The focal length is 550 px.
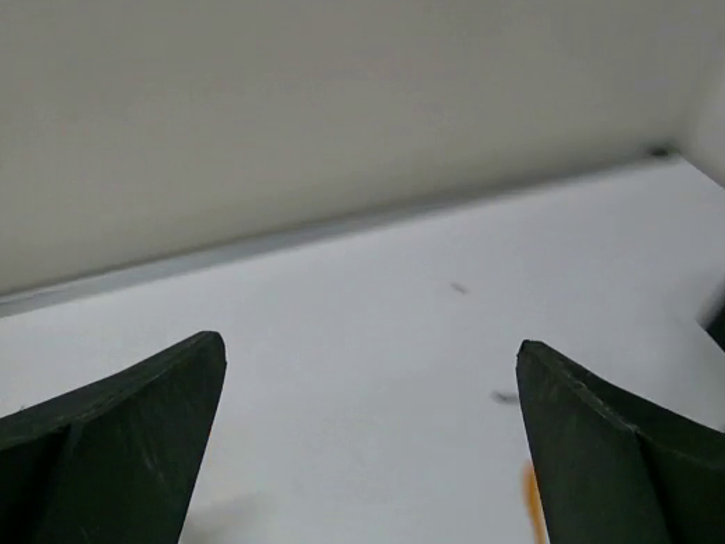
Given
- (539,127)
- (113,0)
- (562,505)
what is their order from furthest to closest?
(539,127)
(113,0)
(562,505)

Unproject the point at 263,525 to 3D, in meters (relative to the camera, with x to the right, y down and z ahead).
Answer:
(-0.087, 0.225, 0.482)

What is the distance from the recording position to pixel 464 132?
78.0 centimetres

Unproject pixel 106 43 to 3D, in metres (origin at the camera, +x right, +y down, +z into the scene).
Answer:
(-0.246, -0.220, 0.540)

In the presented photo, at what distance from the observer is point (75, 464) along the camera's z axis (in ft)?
0.274

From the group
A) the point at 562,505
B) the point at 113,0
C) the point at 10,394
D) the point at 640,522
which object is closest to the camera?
the point at 640,522

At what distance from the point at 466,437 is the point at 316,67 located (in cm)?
44.0

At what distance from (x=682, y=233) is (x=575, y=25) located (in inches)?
13.17

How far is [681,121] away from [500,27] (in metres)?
0.463

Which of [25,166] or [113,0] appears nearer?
[113,0]

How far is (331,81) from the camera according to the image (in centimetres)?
65.2

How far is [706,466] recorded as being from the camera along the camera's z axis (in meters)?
0.059

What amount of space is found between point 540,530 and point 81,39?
24.58 inches

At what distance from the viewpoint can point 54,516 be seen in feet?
0.258

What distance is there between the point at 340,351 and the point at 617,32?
1.896 ft

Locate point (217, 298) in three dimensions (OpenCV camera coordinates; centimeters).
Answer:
(-17.5, 3.2, 67.2)

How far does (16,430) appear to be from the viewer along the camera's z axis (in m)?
0.084

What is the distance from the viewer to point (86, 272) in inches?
28.21

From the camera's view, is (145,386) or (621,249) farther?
(621,249)

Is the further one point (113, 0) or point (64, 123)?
point (64, 123)

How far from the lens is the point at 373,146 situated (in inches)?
29.28

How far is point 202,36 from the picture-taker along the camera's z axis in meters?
0.565

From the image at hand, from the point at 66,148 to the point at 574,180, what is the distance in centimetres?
70.8
